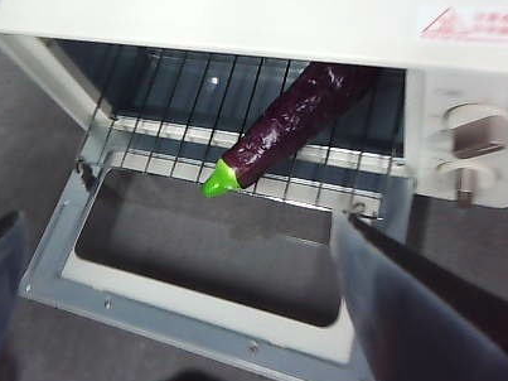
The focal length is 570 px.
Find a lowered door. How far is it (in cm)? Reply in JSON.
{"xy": [194, 299], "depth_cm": 43.1}
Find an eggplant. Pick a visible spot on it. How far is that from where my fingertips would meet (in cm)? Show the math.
Where the fingertips would meet: at (184, 225), depth ~ 13.4 cm
Eggplant: at (291, 124), depth ~ 39.6 cm
Forward = object depth - fingertip depth = 39.6 - 13.4 = 26.2 cm
Right of the fingertips ~ 7.4 cm
Down from the fingertips ~ -2.0 cm
Straight-line distance = sqrt(forward**2 + right**2 + down**2) = sqrt(26.2**2 + 7.4**2 + (-2.0)**2) = 27.3 cm
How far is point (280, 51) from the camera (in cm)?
31.9
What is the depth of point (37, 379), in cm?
48.0
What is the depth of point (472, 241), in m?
0.430
